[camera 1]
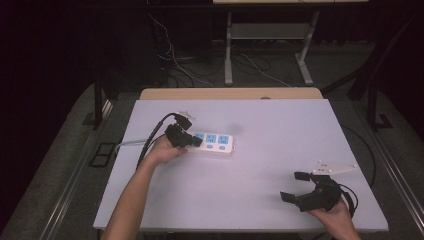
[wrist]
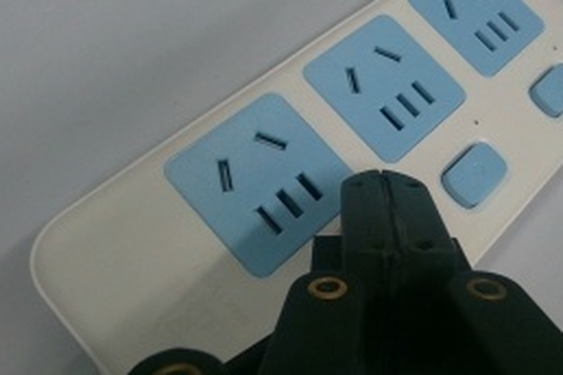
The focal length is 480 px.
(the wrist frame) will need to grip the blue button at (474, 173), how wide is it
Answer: The width of the blue button at (474, 173) is 1.2 cm.
